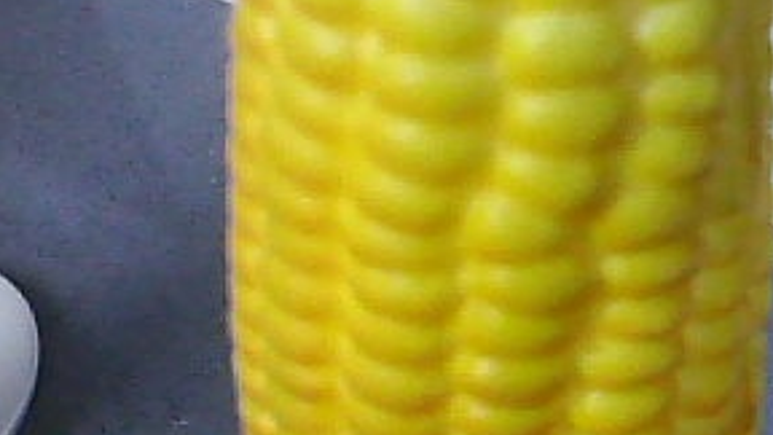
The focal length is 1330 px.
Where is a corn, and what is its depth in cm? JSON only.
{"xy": [500, 81], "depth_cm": 7.6}
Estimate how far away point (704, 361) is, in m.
0.090
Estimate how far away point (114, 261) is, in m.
0.736
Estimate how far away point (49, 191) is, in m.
0.784
